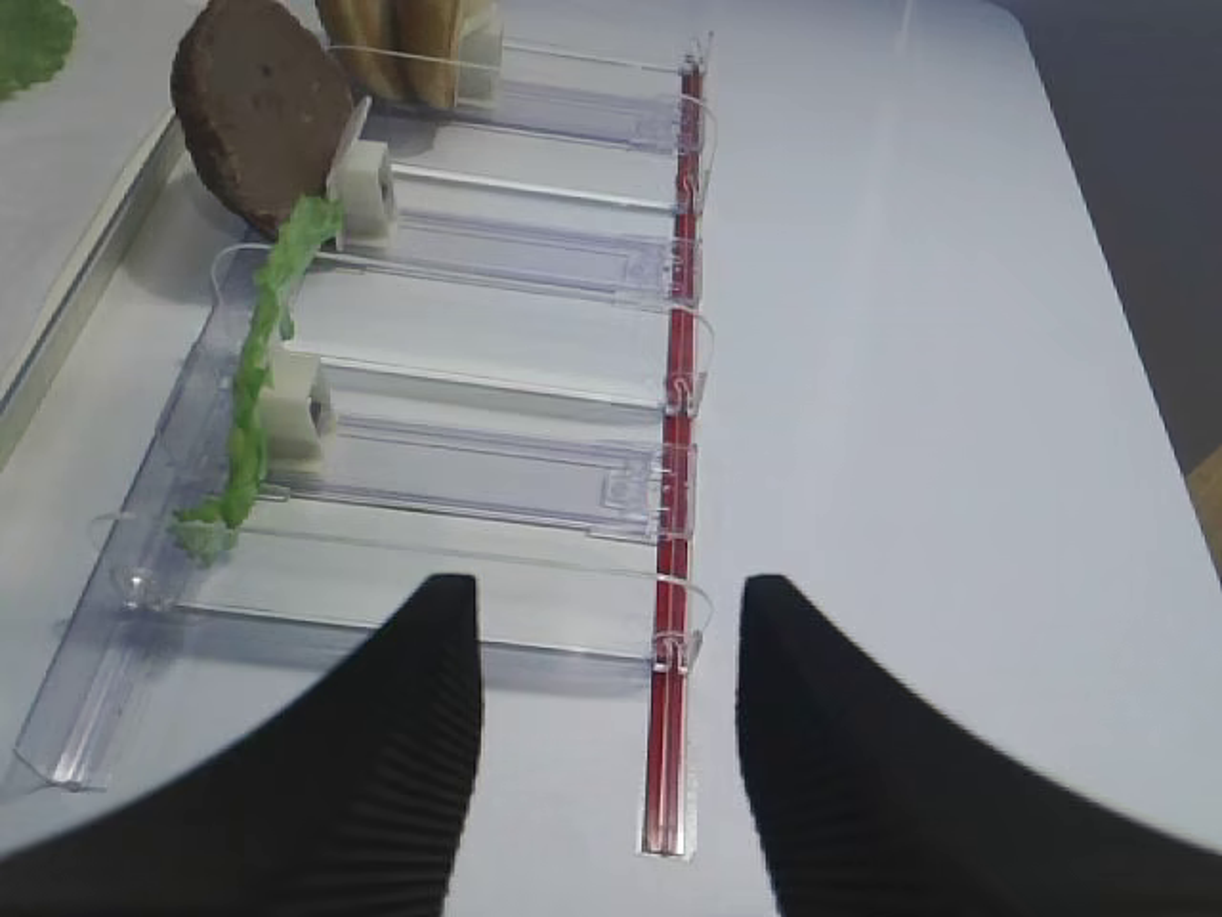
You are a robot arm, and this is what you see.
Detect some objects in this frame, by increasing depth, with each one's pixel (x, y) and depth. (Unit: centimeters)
- green lettuce strip: [207, 530], 25.1 cm
- brown patty: [264, 111], 34.7 cm
- clear acrylic rack: [508, 386], 36.1 cm
- bread bun slice: [430, 29], 39.3 cm

